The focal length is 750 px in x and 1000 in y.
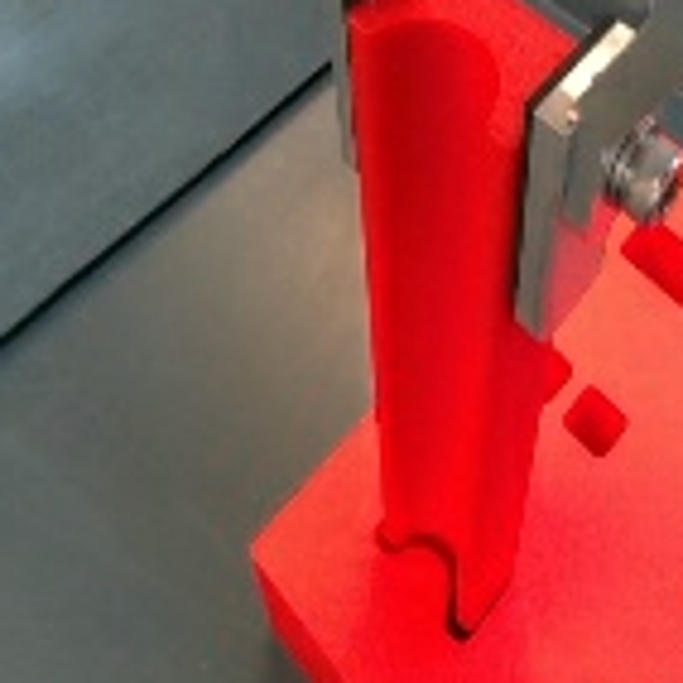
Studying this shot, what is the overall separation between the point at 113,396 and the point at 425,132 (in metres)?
0.23

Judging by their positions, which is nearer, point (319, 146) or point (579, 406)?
point (579, 406)

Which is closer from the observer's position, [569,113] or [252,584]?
[569,113]

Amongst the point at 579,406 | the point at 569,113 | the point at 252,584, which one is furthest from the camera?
the point at 252,584

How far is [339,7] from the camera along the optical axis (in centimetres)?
12.6

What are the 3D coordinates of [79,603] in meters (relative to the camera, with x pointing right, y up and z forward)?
(-0.098, -0.074, 0.291)

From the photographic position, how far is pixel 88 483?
314 millimetres

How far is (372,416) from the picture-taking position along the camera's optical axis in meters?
0.26

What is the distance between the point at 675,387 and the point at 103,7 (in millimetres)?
292

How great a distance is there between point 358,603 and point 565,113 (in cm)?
16.0

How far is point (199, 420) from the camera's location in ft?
1.06

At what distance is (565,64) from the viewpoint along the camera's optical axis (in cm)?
10.5

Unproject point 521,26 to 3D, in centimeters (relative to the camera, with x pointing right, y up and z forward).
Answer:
(2.9, 3.7, 11.7)

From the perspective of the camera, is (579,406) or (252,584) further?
(252,584)

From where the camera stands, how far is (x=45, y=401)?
33.4 centimetres

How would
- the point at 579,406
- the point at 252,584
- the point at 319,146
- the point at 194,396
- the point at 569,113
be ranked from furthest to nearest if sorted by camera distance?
1. the point at 319,146
2. the point at 194,396
3. the point at 252,584
4. the point at 579,406
5. the point at 569,113

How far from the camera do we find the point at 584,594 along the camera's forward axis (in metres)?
0.23

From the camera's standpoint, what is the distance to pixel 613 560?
0.766 feet

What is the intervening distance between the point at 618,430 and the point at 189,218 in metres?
0.22

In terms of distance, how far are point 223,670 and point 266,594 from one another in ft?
0.11

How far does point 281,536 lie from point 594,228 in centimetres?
15.5

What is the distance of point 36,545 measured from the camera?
11.94 inches

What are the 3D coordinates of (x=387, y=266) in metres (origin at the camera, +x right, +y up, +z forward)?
(0.010, 0.011, 0.155)
